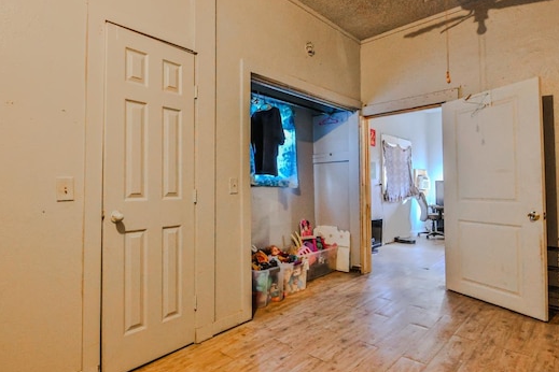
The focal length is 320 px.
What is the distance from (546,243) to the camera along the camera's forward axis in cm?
278

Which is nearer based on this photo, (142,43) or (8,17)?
(8,17)

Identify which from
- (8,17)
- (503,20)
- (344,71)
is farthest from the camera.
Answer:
(344,71)

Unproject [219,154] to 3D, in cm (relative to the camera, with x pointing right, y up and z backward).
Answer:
(-46, 25, -244)

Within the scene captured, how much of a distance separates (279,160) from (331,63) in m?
1.25

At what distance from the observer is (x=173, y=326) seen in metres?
2.15

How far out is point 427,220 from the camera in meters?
7.44

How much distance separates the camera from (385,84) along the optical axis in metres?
3.88

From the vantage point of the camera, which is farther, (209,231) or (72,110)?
(209,231)

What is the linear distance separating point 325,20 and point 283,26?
0.75 metres

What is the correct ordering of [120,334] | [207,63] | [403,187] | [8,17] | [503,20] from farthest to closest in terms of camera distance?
[403,187] > [503,20] > [207,63] > [120,334] > [8,17]

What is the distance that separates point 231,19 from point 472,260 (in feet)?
10.3

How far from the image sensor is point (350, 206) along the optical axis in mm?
4060

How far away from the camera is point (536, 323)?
2.65m

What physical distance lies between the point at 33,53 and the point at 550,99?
392 centimetres

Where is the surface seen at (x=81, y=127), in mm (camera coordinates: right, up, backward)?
(-1104, 328, -1742)

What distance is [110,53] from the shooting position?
183 centimetres

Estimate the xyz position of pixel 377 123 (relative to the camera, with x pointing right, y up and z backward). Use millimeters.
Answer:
(1824, 1183, -5983)

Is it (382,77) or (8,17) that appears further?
(382,77)

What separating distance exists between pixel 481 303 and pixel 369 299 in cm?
101

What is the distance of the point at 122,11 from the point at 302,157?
9.21ft

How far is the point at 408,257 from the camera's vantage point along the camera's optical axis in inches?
196

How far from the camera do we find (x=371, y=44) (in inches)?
158
